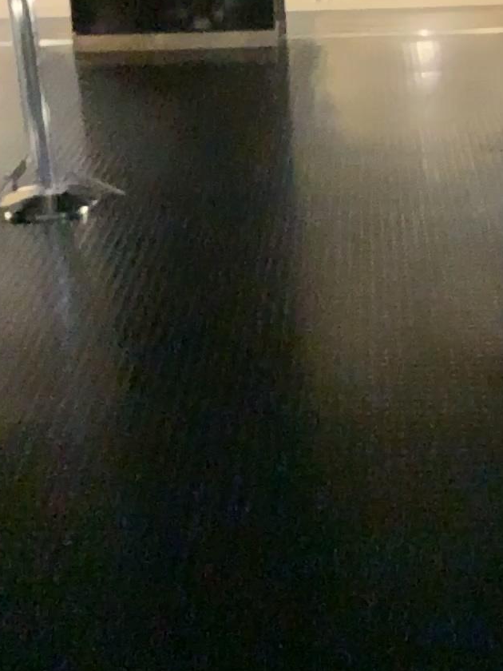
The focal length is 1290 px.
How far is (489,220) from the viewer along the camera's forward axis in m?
4.21

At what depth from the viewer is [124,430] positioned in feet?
10.1

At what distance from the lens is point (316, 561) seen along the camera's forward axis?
101 inches

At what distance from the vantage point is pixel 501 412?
305 cm

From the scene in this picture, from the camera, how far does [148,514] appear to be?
2.76 m

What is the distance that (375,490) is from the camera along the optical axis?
279cm

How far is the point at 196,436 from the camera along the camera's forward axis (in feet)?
9.98

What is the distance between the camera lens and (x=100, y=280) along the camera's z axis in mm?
3964

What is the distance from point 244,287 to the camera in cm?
384
